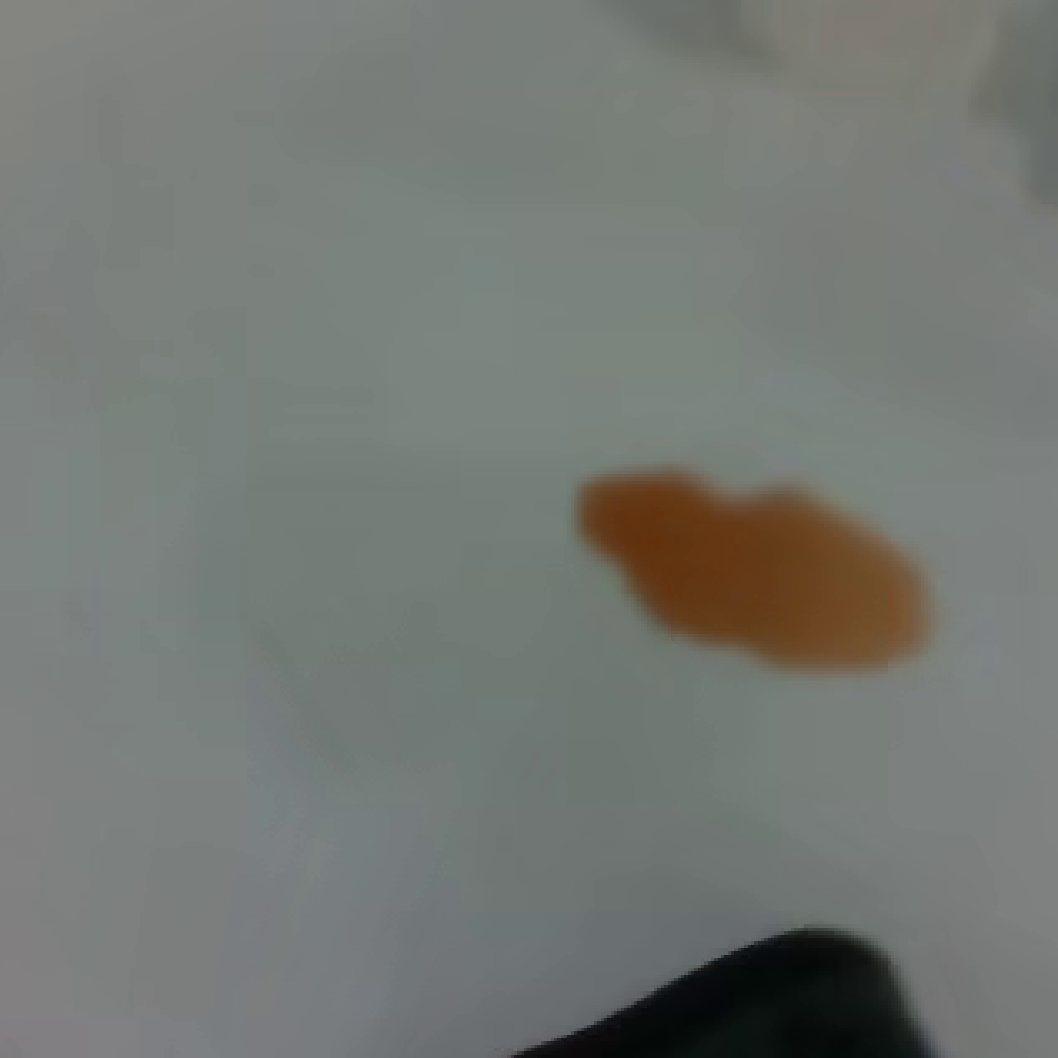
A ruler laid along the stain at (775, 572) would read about 6 cm.
